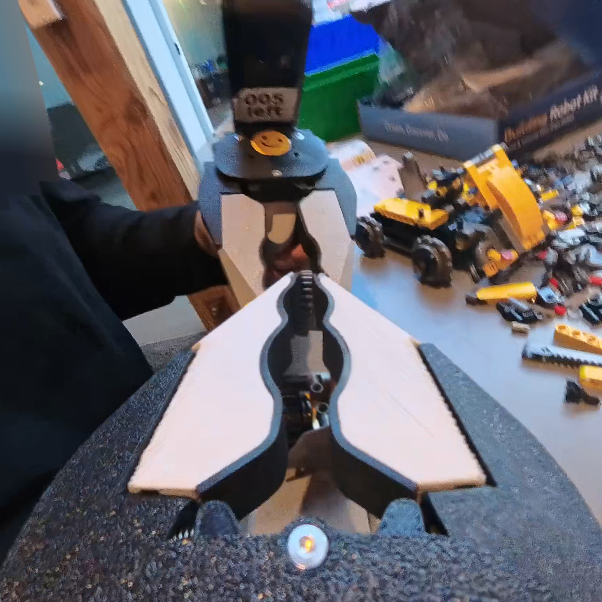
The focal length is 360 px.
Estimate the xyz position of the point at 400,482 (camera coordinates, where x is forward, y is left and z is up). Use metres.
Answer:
(0.063, -0.018, -0.032)

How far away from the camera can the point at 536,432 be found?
18.4cm

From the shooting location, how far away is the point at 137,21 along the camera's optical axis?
4124 millimetres

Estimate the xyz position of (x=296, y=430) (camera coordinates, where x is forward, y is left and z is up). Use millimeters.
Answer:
(199, 2, -72)

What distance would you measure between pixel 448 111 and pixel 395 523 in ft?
1.754

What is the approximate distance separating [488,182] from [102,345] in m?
0.310

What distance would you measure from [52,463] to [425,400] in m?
0.217

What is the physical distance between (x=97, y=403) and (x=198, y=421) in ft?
0.697

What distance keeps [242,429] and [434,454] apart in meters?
0.038

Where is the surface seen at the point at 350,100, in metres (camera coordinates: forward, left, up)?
(0.688, -0.094, 0.371)

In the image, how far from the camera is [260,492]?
0.070 meters

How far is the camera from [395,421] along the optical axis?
0.243ft

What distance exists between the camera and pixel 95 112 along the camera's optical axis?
999 millimetres

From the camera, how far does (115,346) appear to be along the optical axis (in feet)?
0.945

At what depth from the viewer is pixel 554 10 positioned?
0.375m

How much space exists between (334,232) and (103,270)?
0.287 metres

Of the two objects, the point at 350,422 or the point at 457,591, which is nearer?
the point at 457,591

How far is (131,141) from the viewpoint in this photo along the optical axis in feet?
3.409

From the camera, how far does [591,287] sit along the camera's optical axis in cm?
24.6
